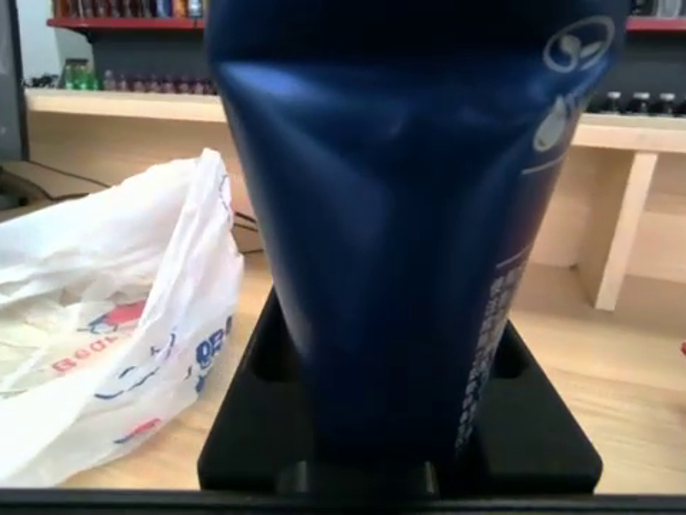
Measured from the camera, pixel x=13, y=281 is 41.9 centimetres away.
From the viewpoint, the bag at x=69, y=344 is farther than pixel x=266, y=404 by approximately 29.8 centimetres.
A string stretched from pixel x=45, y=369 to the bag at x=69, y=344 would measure 3.4 centimetres.
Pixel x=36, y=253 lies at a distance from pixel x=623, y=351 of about 53.2 centimetres.
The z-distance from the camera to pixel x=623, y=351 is 39.6 centimetres.
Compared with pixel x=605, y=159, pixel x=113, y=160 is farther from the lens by 19.9 centimetres.
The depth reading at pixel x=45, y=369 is 34.4 centimetres.
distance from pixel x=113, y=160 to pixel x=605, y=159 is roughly 62.4 centimetres
